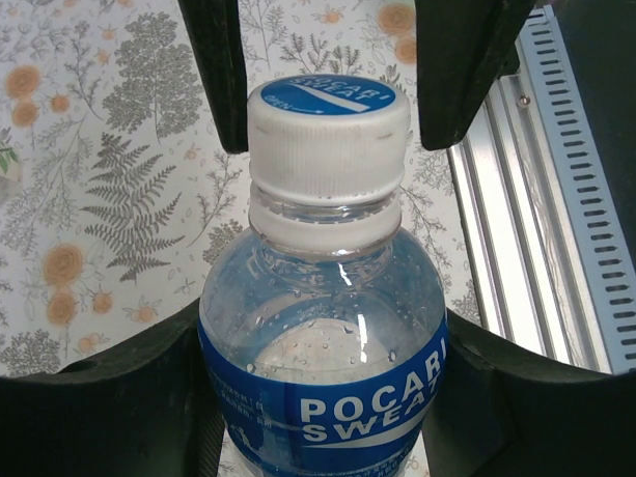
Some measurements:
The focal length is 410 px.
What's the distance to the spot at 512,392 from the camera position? 67 mm.
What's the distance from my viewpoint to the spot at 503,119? 381 mm.
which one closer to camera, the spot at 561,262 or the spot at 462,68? The spot at 462,68.
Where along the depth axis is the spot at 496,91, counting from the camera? 389 mm.
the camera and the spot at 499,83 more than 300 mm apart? Yes.
